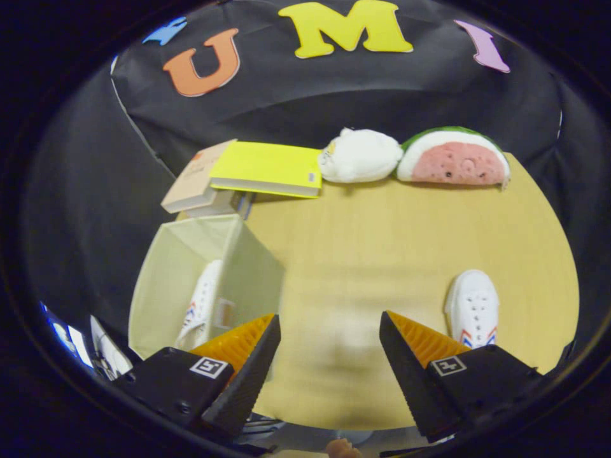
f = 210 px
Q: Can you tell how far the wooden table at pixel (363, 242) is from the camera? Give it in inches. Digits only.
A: 14.4
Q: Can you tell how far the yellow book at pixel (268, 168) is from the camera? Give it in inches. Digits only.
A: 17.9
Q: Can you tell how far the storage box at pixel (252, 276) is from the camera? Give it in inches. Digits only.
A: 11.0
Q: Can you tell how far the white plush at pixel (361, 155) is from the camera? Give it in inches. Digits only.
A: 15.2
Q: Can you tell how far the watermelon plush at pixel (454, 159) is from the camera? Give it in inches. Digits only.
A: 12.2
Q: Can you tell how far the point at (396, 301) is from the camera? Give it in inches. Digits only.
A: 10.9
